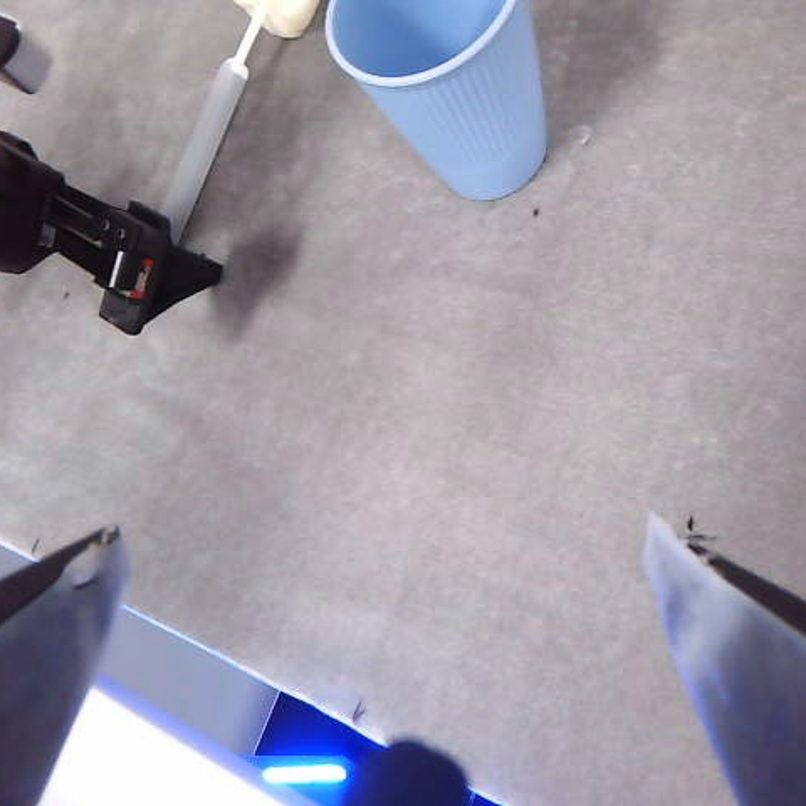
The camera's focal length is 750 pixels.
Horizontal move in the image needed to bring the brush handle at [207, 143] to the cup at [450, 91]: right.
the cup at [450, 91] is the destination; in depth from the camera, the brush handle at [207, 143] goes closer
